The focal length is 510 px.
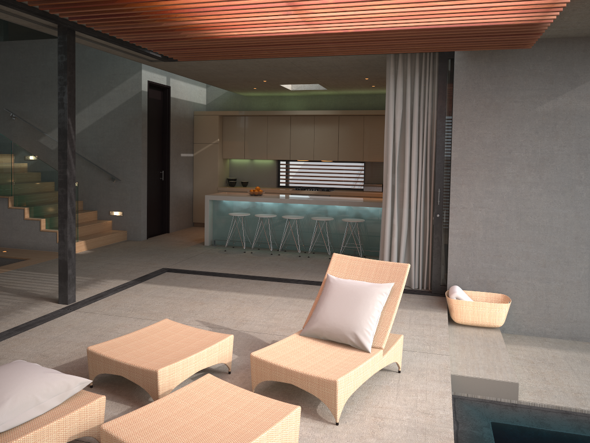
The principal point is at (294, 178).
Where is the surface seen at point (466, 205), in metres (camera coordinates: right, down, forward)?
(1.95, 0.31, 5.79)

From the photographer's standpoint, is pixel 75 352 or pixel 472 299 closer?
pixel 75 352

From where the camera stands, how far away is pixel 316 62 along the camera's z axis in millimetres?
7196

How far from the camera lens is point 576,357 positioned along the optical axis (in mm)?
5062

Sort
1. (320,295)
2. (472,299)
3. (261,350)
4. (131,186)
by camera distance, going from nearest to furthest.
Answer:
(261,350)
(320,295)
(472,299)
(131,186)

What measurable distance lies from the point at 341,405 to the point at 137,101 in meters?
7.50

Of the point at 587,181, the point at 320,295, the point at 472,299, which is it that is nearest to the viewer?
the point at 320,295

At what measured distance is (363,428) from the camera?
312cm

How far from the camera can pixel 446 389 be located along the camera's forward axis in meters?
3.67

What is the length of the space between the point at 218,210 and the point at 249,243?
2.72 ft

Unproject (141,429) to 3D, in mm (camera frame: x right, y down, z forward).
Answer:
(-767, 1251, 2543)

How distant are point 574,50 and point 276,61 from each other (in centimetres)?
369

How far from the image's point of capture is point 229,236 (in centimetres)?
865

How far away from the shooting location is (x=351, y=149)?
10.6m

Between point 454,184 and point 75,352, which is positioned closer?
point 75,352

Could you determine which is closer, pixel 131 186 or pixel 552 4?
pixel 552 4

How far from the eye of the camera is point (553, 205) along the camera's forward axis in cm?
555

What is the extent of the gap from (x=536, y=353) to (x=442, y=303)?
1.07 meters

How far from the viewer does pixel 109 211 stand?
377 inches

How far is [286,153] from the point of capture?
11.0 metres

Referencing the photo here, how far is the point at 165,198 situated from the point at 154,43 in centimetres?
553

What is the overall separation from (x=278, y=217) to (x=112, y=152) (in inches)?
134

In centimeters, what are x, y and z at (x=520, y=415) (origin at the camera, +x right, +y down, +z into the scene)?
(174, 182, 392)
